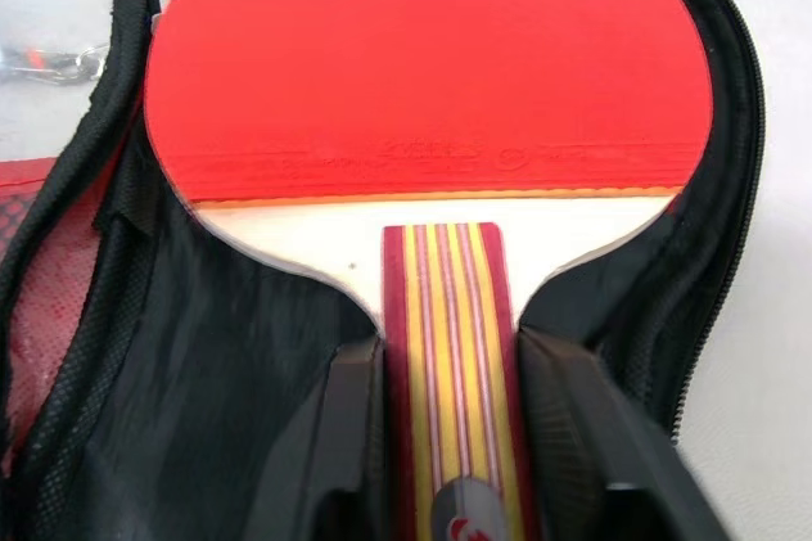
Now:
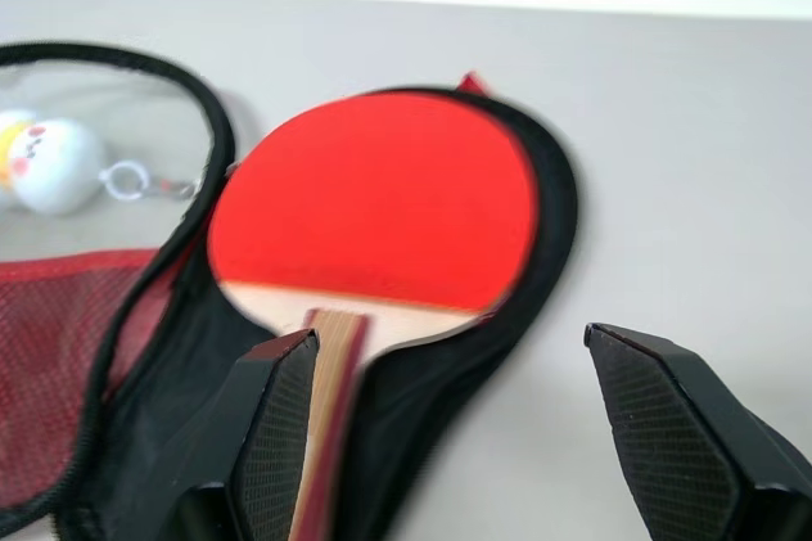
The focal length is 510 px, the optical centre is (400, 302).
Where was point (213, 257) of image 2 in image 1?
[170, 167]
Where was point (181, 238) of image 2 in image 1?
[98, 135]
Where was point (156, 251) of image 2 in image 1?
[48, 165]
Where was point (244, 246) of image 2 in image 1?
[221, 138]
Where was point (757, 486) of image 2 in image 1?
on the gripper
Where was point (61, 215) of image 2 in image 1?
out of view
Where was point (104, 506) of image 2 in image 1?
out of view
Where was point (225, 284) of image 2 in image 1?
[207, 211]
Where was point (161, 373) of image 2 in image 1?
[119, 389]
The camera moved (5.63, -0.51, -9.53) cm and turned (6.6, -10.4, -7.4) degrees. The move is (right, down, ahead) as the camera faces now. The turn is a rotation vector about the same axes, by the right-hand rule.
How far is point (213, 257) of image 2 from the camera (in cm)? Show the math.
Match in image 1: (170, 167)
Lens distortion: small
With the camera's turn undone = (170, 167) rotated by (-6.6, 10.4, 7.4) degrees = (292, 214)
Disparity in x = 292 - 213 = 79 px
Pixels from centre = 292 - 400 = -108 px
Depth = (focal length · move right - pixels from centre · move ahead) / disparity = (510 · 5.63 - (-108) · (-9.53)) / 79 = (2871.3 - 1029.24) / 79 = 1842.06 / 79 = 23.3 cm
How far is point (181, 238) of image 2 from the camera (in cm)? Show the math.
Match in image 1: (98, 135)
Lens distortion: small
With the camera's turn undone = (98, 135) rotated by (-6.6, 10.4, 7.4) degrees = (236, 181)
Disparity in y = 181 - 238 = -57 px
Pixels from centre = 181 - 302 = -121 px
Depth = (focal length · move down - pixels from centre · move ahead) / disparity = (510 · (-0.51) - (-121) · (-9.53)) / (-57) = (-260.1 - 1153.13) / (-57) = -1413.23 / (-57) = 24.8 cm
